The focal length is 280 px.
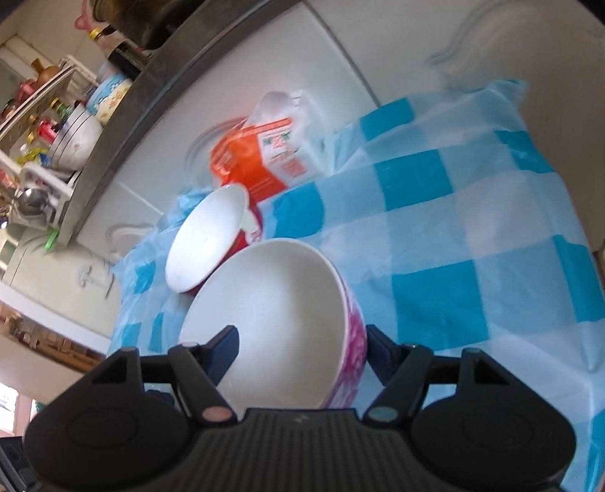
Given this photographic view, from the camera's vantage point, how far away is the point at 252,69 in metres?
0.226

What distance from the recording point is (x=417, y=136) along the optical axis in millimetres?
192

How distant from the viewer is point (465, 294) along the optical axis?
0.445 ft

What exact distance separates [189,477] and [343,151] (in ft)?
0.846

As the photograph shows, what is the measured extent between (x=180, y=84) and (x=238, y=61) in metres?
0.067

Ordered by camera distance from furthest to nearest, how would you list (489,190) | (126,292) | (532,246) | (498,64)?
(126,292)
(498,64)
(489,190)
(532,246)

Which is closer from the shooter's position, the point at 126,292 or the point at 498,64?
the point at 498,64

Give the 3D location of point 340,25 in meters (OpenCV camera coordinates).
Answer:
(0.035, -0.208, 0.179)

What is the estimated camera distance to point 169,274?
0.240 meters

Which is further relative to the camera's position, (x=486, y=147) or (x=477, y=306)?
(x=486, y=147)

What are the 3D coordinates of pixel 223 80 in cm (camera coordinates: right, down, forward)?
(-7.9, -18.9, 23.7)

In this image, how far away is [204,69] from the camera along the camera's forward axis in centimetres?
22.2

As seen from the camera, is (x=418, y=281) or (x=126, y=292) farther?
(x=126, y=292)

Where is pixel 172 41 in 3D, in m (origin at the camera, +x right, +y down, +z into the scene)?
(-0.116, -0.202, 0.175)

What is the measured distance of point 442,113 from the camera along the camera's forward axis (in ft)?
0.584

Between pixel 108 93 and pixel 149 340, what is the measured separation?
476mm

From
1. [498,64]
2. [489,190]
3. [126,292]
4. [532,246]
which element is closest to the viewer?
[532,246]

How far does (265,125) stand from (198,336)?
0.604 feet

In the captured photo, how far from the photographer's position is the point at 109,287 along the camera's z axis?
0.717 metres

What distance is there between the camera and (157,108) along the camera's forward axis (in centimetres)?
25.6

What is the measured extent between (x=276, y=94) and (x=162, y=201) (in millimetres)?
300

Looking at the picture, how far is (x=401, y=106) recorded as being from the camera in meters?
0.212

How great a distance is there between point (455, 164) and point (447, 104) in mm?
58
